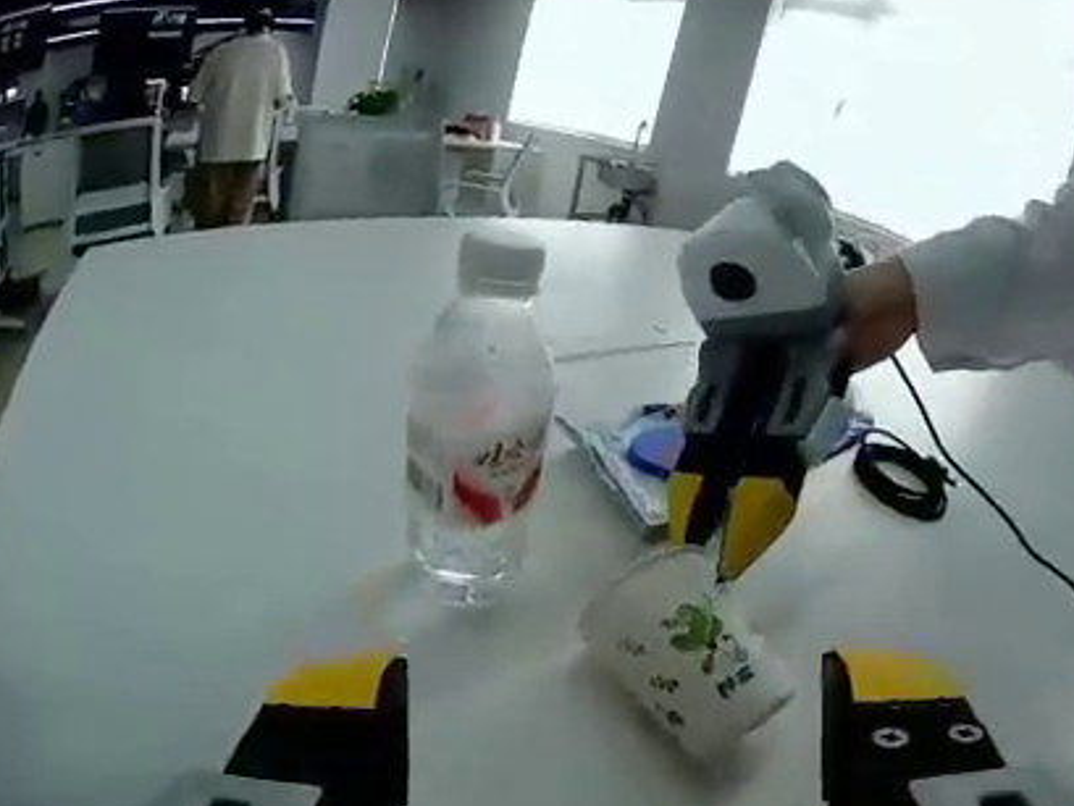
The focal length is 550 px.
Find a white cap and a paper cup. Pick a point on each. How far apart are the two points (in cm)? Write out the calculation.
White cap: pixel (502, 263), depth ≈ 18.4 cm
Paper cup: pixel (665, 631), depth ≈ 20.8 cm
Difference in the image plane ≈ 15.0 cm
Depth difference = 20.8 − 18.4 = 2.4 cm
Straight-line distance = √(difference in the image plane² + depth difference²) = √(15.0² + 2.4²) = 15.2 cm
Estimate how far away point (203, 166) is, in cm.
182.0
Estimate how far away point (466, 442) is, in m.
0.201
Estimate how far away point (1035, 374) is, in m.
1.222
